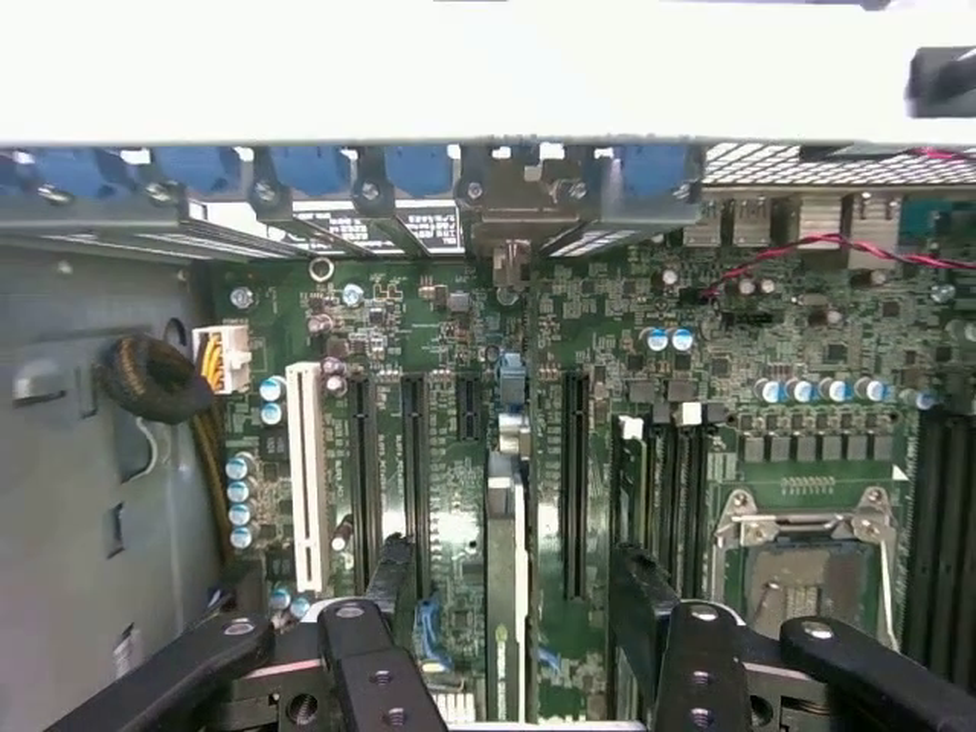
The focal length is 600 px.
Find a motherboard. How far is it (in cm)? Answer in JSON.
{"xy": [642, 395], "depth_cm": 22.9}
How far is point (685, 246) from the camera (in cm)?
22.7
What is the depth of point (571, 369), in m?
0.23
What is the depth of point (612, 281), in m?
0.23
